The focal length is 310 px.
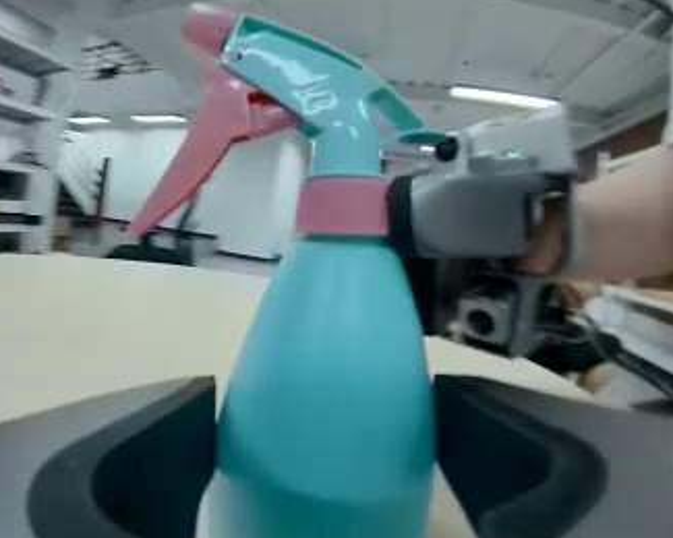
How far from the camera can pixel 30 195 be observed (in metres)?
1.866

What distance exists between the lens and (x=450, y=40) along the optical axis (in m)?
2.587

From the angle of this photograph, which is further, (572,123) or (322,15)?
(572,123)

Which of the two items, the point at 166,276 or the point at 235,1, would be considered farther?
the point at 235,1

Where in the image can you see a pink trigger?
[195,147]

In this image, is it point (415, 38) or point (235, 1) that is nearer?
point (235, 1)

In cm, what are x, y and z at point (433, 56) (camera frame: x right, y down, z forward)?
(113.4, -236.3, 296.8)

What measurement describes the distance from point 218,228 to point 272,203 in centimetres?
112.6

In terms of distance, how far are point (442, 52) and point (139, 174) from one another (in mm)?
5473

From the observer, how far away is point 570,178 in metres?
0.137

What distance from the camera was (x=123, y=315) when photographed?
0.355 m

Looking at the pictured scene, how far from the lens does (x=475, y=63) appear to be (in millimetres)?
2928

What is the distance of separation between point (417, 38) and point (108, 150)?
5.992 metres

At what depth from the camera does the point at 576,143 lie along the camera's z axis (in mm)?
4006

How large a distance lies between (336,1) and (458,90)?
5.282 feet

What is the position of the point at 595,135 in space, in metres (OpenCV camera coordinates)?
(3.813, -1.820, 3.571)

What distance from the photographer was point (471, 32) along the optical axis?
2.391m

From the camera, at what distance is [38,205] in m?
1.852
